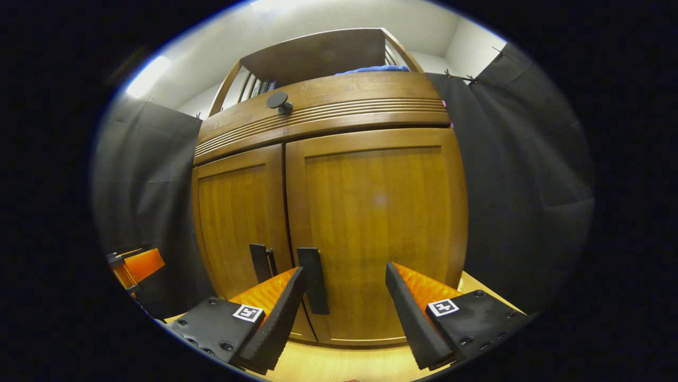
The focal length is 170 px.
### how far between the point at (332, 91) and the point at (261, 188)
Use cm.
23.7

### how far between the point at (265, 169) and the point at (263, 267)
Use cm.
18.7

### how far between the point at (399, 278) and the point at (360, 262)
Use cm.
13.2

